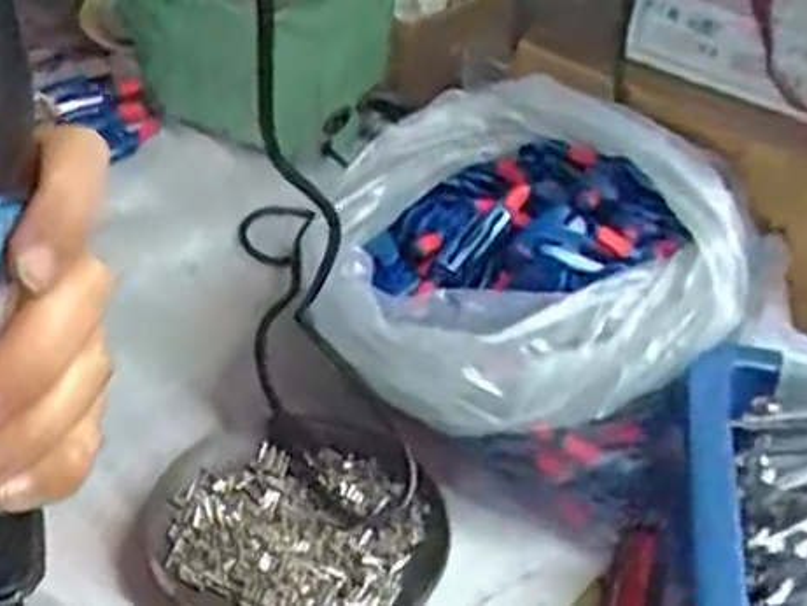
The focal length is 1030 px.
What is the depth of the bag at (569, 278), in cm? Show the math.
Opposite edges: (317, 296), (767, 296)
True size: about 21.1 cm
Size in the image = 767 - 317 = 450 px
Distance from the camera = focal length * true size / size in the image = 1030 * 21.1 / 450 = 48.3 cm
